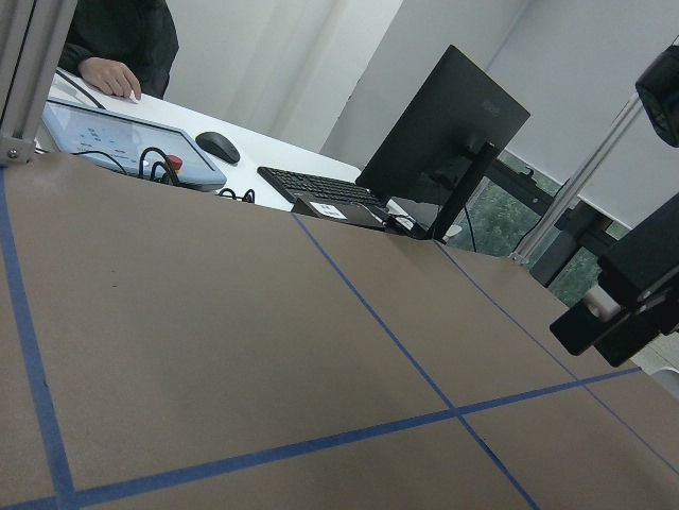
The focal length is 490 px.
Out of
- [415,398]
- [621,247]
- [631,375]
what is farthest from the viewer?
[631,375]

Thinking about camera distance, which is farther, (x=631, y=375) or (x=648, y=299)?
(x=631, y=375)

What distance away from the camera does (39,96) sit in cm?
47.1

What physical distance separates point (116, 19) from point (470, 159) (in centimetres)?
100.2

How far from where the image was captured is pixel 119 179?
1.913 feet

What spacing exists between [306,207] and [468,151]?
0.441m

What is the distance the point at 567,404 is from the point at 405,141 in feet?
1.841

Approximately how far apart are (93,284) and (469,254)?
892mm

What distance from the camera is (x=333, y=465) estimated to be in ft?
1.262

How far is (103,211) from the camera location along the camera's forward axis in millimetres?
509

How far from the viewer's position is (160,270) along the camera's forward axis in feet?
1.565

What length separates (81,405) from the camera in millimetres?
314

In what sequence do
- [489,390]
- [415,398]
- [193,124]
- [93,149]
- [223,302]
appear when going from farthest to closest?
[193,124]
[93,149]
[489,390]
[415,398]
[223,302]

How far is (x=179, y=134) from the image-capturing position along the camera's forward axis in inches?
40.62

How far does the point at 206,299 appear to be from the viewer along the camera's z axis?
18.78 inches

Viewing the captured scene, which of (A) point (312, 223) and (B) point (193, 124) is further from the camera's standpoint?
(B) point (193, 124)

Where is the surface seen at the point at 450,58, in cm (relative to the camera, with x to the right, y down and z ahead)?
(20.7, -37.0, 92.1)

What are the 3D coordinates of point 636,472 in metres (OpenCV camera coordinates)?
(0.401, 0.291, 0.662)

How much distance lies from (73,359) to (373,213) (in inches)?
37.89

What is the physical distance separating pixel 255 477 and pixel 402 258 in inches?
22.87

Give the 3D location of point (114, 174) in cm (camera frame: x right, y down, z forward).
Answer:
(-26.8, -9.8, 58.4)

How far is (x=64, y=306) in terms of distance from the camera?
1.232 feet

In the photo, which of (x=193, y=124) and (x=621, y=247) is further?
(x=193, y=124)
